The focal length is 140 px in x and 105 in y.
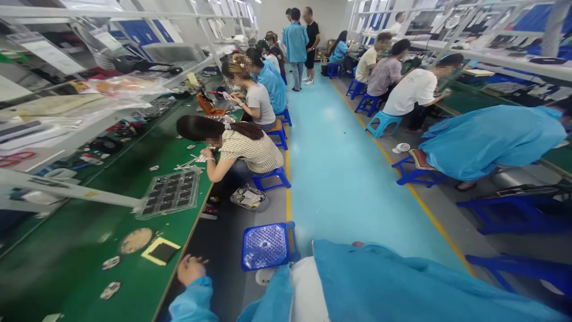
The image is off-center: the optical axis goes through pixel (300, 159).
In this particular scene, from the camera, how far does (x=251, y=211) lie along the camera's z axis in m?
1.444

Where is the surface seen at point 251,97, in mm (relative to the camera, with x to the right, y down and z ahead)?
(-422, -705, 1193)

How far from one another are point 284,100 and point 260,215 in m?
1.957

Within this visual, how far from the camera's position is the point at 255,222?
4.426 feet

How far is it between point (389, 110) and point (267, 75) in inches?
65.16

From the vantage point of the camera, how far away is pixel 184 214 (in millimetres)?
1007

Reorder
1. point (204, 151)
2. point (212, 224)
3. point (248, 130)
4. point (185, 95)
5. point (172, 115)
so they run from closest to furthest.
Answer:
point (248, 130), point (204, 151), point (212, 224), point (172, 115), point (185, 95)

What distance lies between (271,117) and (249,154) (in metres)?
0.874

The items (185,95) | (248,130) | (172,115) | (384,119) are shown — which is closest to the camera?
(248,130)

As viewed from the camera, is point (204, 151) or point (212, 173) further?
point (204, 151)

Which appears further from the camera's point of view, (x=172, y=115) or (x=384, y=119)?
(x=384, y=119)

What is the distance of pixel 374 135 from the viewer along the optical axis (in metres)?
2.089

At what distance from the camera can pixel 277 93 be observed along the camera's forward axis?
5.803ft

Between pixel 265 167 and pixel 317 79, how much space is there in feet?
14.528

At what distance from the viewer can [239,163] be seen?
1.091m

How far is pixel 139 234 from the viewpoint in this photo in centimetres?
63.0

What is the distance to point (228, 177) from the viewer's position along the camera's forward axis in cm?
114.1

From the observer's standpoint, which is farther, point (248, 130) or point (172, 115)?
point (172, 115)

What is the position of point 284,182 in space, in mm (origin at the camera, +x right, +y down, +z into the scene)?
(-168, 309, 1426)

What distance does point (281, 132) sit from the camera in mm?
1725

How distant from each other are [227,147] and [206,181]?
0.323 m

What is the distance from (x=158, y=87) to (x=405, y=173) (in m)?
2.320

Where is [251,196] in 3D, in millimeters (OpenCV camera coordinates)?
(-495, 485, 1396)
